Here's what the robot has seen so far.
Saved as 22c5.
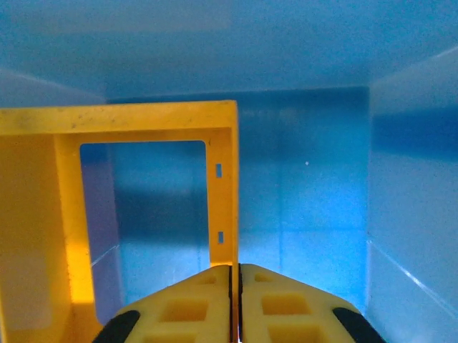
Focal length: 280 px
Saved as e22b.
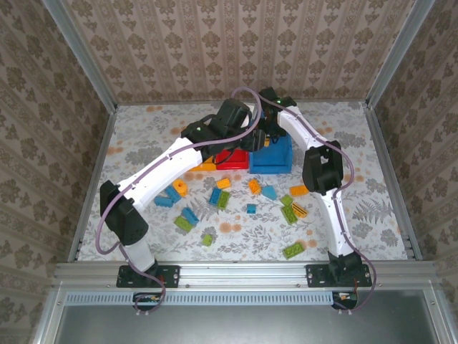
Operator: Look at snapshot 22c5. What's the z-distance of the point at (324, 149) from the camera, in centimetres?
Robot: approx. 13.1 cm
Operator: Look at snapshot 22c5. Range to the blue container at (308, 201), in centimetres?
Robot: approx. 13.5 cm
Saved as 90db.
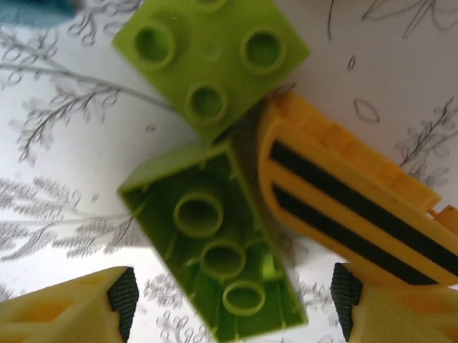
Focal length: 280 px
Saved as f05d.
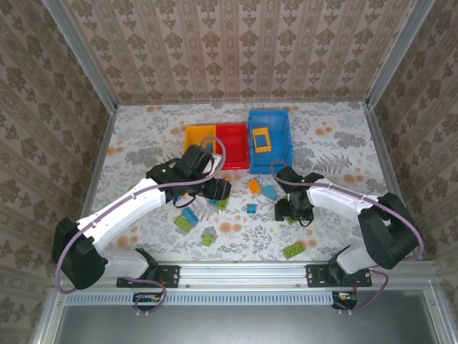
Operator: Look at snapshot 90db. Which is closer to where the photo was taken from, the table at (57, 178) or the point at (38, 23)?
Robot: the point at (38, 23)
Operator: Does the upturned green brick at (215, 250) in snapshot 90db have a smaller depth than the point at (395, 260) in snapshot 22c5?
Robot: yes
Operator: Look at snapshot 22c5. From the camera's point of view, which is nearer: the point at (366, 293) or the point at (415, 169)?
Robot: the point at (415, 169)
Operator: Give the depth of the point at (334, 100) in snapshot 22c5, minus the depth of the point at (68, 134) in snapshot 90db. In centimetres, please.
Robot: 3.8 cm
